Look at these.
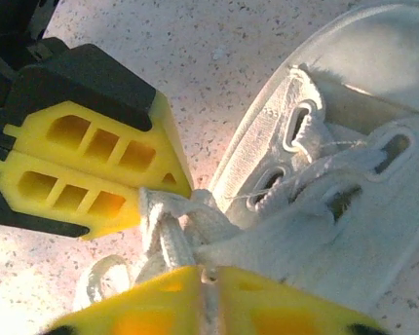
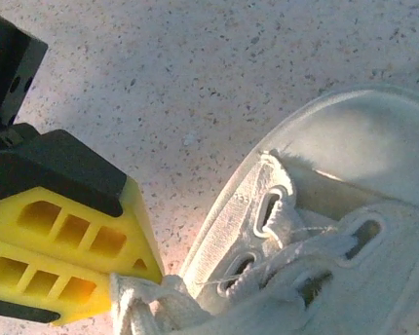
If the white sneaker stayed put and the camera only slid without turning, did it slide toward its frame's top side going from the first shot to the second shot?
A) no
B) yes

B) yes

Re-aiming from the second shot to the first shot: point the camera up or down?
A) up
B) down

B) down

